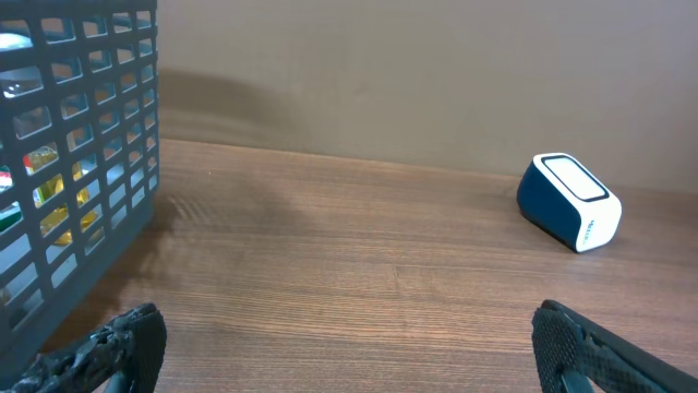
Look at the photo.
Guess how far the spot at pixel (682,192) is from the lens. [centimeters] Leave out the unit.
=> 67.9
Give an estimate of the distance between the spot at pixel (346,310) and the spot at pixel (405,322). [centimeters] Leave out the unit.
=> 5.5
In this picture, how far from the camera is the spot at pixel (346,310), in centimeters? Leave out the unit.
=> 32.8
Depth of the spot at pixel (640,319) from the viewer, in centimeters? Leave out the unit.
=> 36.3
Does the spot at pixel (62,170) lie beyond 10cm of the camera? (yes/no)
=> Yes
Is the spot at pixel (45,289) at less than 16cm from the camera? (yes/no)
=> No
